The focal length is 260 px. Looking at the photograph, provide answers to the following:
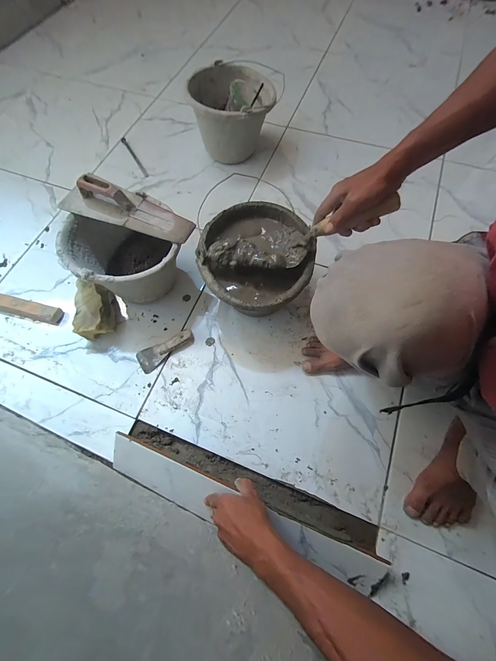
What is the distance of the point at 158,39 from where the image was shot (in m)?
1.183

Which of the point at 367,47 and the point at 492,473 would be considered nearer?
the point at 492,473

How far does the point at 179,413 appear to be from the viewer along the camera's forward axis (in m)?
0.540

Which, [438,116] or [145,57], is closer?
[438,116]

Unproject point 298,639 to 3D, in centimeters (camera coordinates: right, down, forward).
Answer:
(5.3, 32.2, 26.7)

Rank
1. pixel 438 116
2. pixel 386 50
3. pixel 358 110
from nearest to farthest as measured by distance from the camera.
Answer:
pixel 438 116 → pixel 358 110 → pixel 386 50

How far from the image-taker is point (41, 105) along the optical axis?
90.4cm

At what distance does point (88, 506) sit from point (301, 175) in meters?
0.915

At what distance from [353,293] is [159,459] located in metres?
0.446

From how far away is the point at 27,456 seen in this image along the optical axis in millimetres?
371

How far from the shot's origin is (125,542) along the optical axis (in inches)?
11.42

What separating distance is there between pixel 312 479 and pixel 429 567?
9.03 inches

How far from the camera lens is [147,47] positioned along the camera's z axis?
1.177 metres

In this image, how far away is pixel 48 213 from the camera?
0.699 meters

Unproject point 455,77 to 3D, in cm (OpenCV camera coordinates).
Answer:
(77.4, -94.8, 95.9)

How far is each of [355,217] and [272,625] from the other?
20.74 inches

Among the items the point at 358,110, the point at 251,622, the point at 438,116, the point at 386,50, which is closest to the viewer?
the point at 251,622

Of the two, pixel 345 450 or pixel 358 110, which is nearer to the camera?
pixel 345 450

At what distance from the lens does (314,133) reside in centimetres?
86.1

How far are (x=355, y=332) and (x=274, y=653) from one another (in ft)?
0.992

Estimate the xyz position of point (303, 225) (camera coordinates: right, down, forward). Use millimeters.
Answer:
(112, -212, 518)

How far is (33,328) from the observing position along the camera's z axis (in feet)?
2.016

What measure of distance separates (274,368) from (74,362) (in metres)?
0.456
